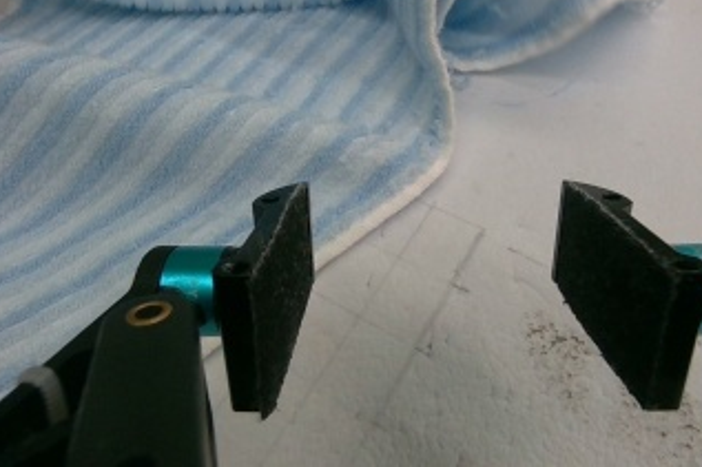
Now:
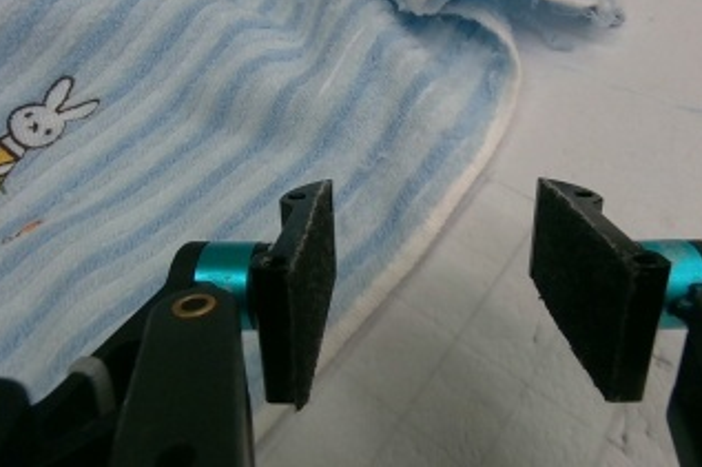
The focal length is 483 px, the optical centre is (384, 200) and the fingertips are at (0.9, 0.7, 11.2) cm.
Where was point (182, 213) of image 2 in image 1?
[86, 240]
